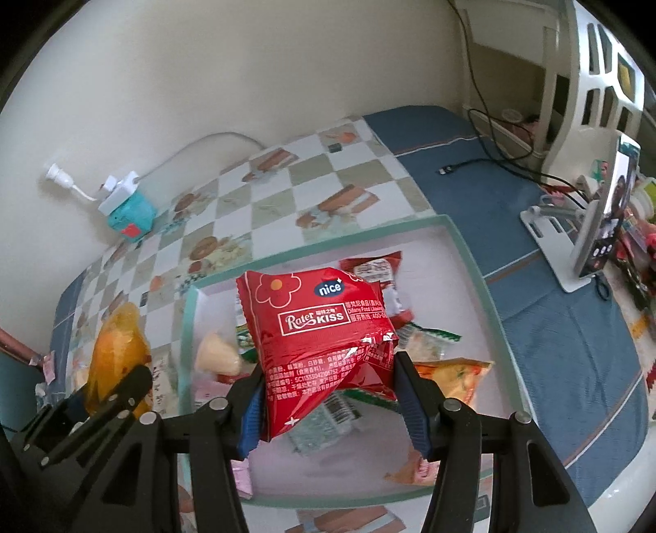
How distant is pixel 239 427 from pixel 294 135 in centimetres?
49.5

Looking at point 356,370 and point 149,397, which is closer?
point 356,370

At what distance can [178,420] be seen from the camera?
2.61 inches

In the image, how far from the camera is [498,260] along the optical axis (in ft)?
0.717

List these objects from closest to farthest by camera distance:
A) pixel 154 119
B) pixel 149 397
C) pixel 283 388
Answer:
pixel 283 388 → pixel 149 397 → pixel 154 119

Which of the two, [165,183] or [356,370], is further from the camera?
[165,183]

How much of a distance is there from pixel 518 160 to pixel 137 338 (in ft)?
1.629

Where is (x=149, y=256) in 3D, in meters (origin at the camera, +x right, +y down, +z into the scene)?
(-0.335, -0.060, 0.369)

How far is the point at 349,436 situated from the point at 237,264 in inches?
9.06

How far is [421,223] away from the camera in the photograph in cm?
22.9

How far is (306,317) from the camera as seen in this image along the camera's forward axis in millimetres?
97

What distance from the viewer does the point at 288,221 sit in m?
0.307

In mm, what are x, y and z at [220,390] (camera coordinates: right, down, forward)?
(-99, 90, 195)

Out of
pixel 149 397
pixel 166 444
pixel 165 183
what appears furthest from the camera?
pixel 165 183

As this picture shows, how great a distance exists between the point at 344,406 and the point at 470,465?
13.3 cm

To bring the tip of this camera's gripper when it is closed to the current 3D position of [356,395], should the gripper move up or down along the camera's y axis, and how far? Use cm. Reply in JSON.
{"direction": "down", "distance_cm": 4.5}

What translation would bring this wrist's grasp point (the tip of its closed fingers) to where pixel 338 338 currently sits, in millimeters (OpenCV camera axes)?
(1, -18, -33)

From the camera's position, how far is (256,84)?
31.2 cm

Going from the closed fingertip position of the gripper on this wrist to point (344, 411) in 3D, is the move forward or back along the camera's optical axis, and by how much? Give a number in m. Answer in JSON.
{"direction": "forward", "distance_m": 0.038}

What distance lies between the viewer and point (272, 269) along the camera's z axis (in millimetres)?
261

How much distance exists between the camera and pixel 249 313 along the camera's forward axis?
0.103 meters

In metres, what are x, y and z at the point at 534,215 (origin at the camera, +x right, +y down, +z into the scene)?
(0.239, -0.087, 0.218)

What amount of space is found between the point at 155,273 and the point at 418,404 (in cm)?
42.0

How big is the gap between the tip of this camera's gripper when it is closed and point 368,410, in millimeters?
87

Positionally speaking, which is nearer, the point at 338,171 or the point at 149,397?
the point at 149,397

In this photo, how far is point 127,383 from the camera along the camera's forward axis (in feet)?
0.351

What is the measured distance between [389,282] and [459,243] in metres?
0.082
